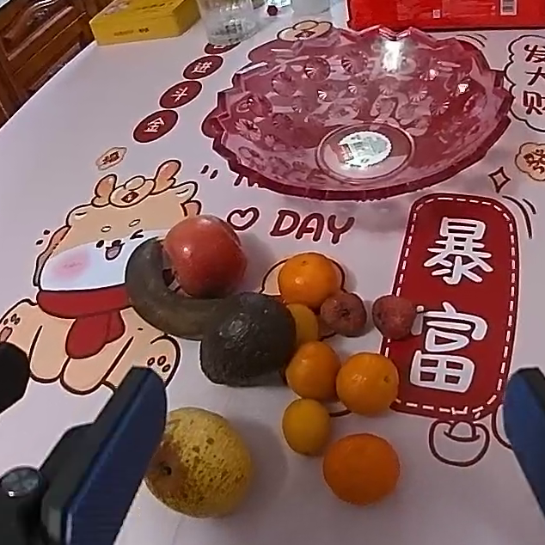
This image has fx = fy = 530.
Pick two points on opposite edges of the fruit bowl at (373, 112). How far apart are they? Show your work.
Physical size ~ 27.2 cm
Edge pixels: (210, 114), (509, 114)
Apparent size = 509 - 210 = 299 px
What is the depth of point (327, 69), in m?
0.561
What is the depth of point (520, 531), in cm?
26.9
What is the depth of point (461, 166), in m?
0.388
